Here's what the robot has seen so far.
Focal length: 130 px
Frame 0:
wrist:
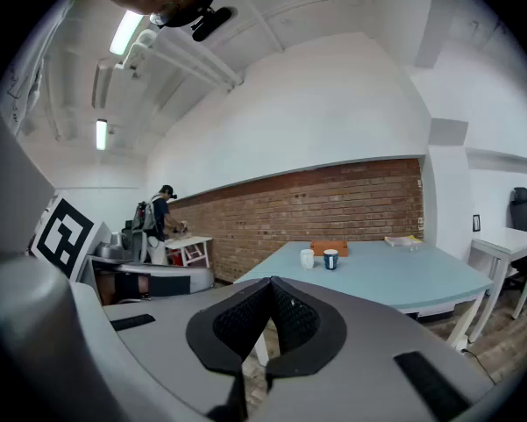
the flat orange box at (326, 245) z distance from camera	784 millimeters
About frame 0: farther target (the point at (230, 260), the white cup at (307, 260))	The point at (230, 260)
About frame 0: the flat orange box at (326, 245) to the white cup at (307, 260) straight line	223 millimeters
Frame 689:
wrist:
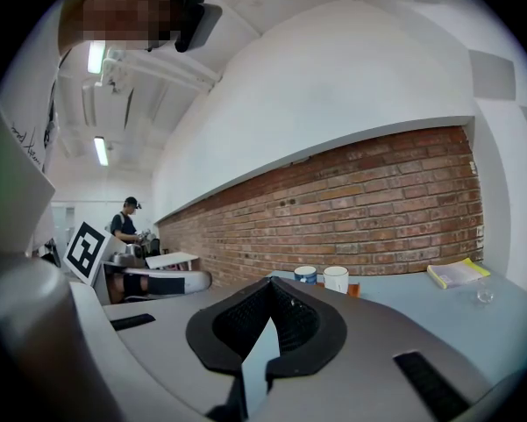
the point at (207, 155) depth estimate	1162 millimeters
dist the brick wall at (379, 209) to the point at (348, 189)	176 millimeters
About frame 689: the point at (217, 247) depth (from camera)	1302 millimeters
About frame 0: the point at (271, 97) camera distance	1144 millimeters
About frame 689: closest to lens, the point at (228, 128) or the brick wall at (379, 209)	The brick wall at (379, 209)
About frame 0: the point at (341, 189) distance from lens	1017 millimeters
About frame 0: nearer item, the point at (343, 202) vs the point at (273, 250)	The point at (343, 202)
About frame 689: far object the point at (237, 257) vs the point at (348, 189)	The point at (237, 257)
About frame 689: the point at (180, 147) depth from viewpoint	1782 millimeters
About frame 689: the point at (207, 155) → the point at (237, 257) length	979 millimeters
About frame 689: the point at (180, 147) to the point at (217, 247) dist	1684 millimeters
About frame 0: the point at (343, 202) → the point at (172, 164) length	2936 millimeters
